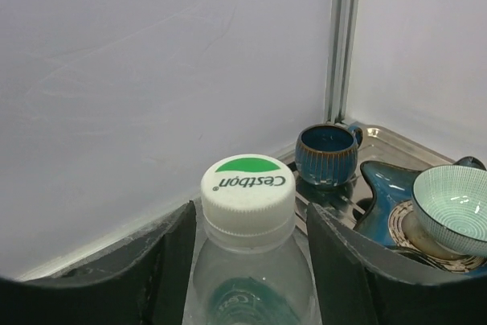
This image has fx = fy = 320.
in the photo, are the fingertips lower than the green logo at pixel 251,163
Yes

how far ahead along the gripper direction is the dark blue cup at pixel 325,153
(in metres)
About 0.189m

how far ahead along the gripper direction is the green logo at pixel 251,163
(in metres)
About 0.019m

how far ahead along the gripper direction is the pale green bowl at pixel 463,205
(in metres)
About 0.101m

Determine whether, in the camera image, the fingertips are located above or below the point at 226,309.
Above

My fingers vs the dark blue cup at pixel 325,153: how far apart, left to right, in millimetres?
91mm right

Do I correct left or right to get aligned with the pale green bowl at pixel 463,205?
Right

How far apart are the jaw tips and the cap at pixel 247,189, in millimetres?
About 18mm

